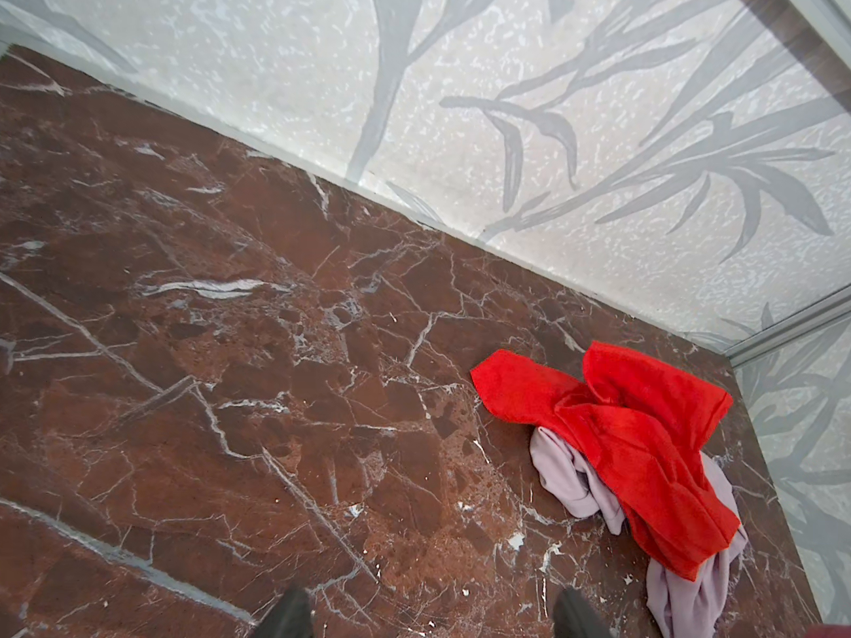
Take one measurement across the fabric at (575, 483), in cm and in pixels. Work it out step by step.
True size ≈ 14.4 cm
Opposite edges: (530, 439), (621, 528)
Apparent size = √((621 - 530)² + (528 - 439)²) = 127 px
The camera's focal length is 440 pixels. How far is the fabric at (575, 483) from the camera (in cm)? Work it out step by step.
Distance from the camera = focal length × true size / apparent size = 440 × 14.4 / 127 = 49.9 cm
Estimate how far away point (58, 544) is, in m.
0.281
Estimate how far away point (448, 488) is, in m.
0.438
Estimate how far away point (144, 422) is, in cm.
33.3
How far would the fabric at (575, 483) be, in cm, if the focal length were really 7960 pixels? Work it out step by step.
Distance from the camera = focal length × true size / apparent size = 7960 × 14.4 / 127 = 902.6 cm
